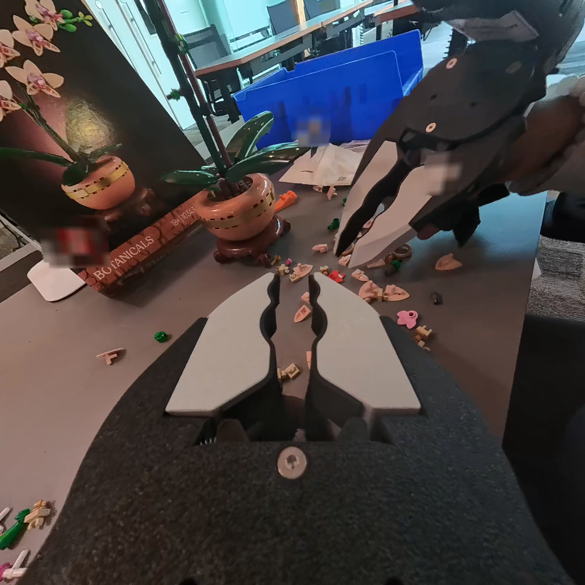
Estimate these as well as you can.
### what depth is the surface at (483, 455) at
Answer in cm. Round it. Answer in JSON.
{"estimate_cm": 5}

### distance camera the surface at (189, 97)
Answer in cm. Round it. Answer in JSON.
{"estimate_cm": 18}

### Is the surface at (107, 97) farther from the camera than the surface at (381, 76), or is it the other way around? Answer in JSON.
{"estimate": "surface at (381, 76)"}

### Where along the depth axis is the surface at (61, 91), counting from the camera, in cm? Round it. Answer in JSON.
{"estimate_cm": 23}

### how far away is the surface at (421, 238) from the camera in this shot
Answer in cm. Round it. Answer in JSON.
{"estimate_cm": 19}

